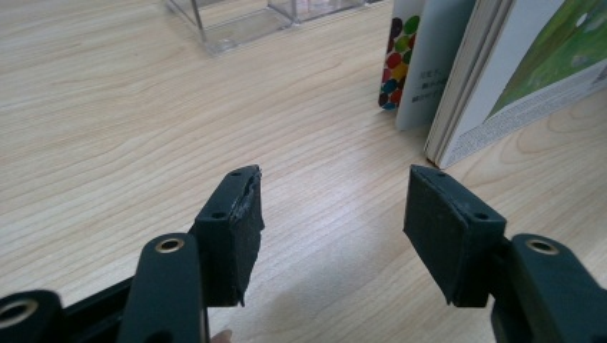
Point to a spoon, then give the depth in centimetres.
I don't see any spoon in this image.
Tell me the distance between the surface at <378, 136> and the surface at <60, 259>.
16.8 cm.
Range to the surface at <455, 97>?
13.8 cm.
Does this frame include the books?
Yep.
